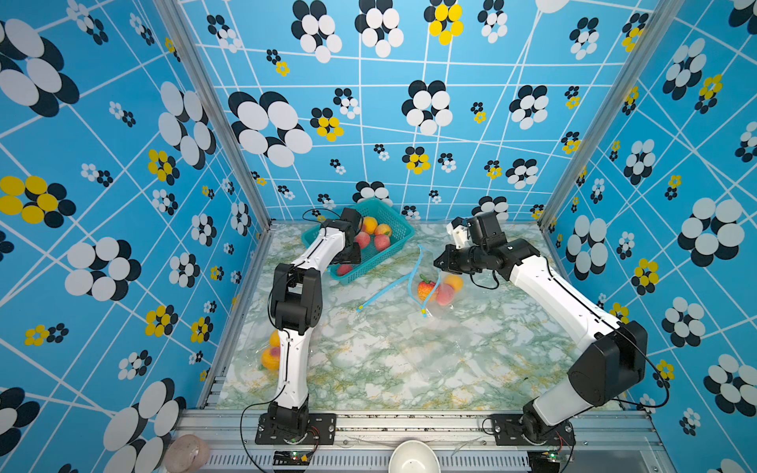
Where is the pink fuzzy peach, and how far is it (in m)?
(446, 294), 0.879 m
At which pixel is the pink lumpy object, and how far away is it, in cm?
(187, 452), 71.1 cm
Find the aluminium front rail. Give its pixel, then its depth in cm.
(367, 439), 74.4 cm
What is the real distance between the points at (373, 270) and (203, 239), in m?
0.554
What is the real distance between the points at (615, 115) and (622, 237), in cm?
36.7
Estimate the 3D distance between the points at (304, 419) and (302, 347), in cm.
19.8
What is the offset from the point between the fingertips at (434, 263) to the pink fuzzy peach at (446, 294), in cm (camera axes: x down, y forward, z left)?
9.7, 5.8, -4.6
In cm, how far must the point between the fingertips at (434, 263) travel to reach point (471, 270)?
13.5
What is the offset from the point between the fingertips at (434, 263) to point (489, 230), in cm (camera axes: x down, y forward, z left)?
-8.2, -18.9, -8.9
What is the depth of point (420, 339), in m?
0.909
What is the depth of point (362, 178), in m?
1.114
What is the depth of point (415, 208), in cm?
123.0
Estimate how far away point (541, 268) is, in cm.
54.3
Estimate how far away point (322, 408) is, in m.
0.791
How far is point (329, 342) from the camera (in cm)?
90.6
